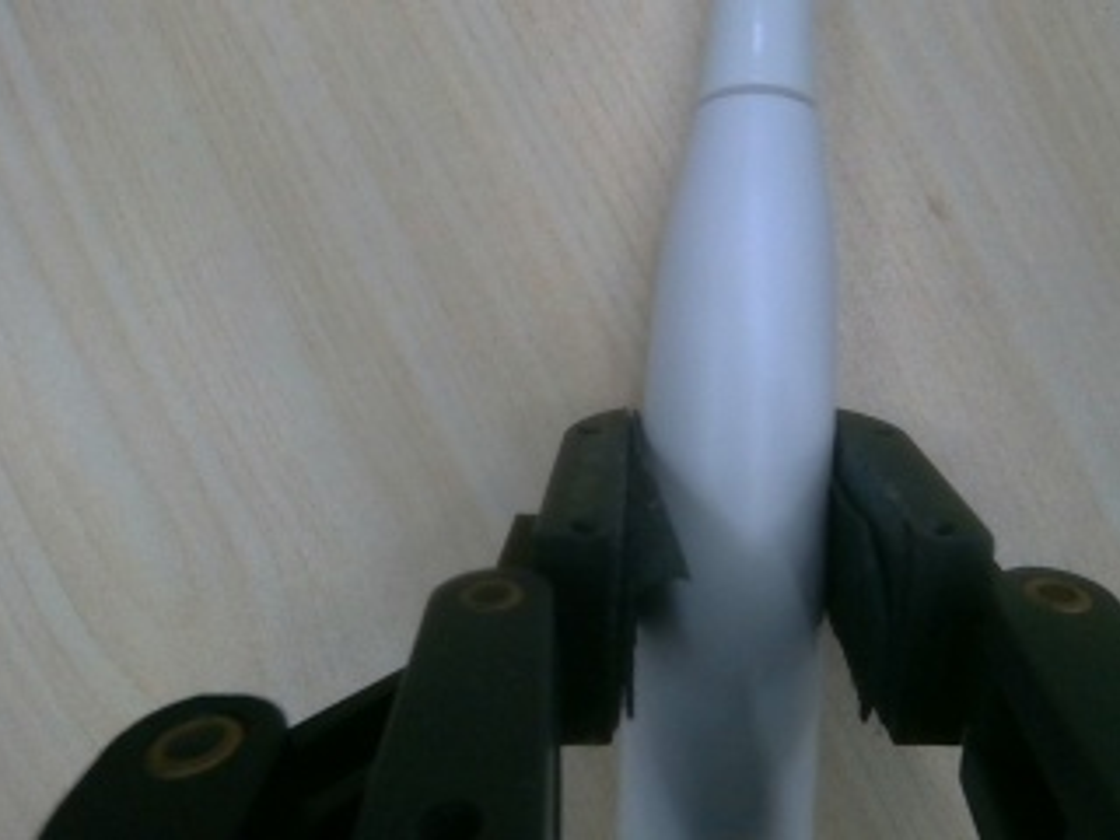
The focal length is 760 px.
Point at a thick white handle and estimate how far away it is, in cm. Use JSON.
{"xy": [740, 299], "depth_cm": 8.2}
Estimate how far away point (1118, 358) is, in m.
0.113
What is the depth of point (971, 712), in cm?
7.3
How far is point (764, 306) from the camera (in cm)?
8.2
